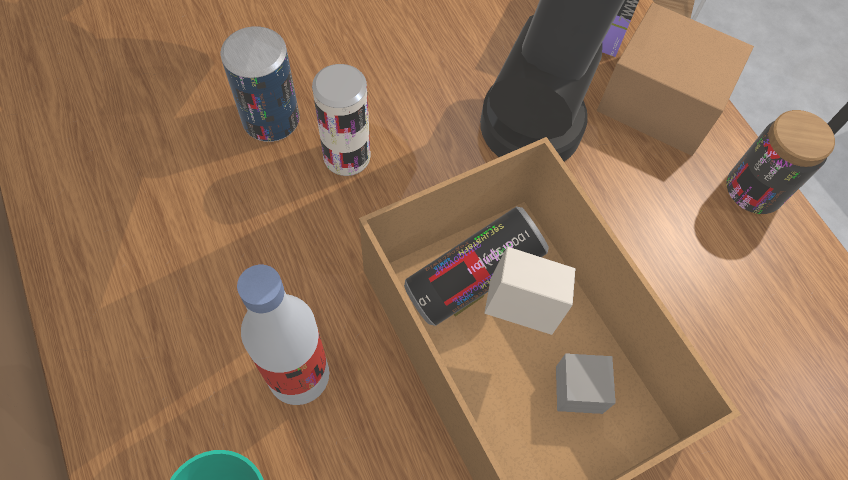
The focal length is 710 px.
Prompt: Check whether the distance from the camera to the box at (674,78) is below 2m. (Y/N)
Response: Y

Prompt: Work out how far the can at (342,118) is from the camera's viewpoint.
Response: It's roughly 0.699m from the lens.

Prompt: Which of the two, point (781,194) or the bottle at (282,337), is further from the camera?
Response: point (781,194)

